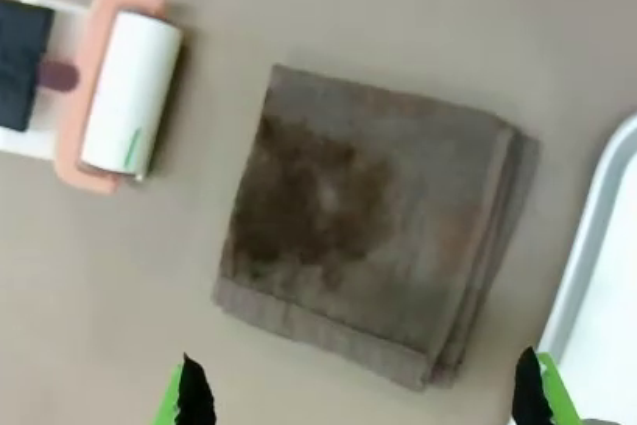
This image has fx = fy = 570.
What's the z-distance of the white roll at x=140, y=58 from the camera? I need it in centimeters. Around 34.4 cm.
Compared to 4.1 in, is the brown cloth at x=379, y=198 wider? Yep.
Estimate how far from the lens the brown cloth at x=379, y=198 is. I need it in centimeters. It's 33.2 cm away.
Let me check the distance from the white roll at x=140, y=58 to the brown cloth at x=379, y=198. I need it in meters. My estimate is 0.176 m.
